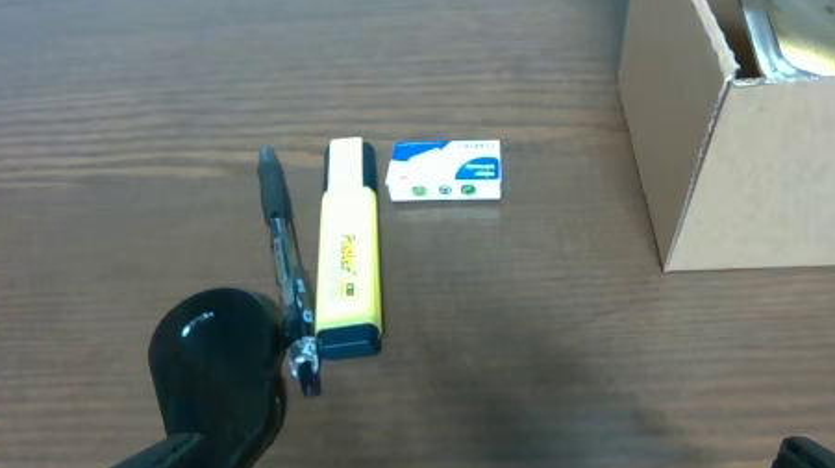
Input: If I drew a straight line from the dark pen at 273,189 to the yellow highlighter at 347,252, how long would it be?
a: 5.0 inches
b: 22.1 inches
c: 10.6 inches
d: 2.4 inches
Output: d
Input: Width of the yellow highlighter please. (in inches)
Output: 1.0 inches.
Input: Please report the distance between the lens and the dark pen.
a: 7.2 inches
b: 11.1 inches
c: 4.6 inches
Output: b
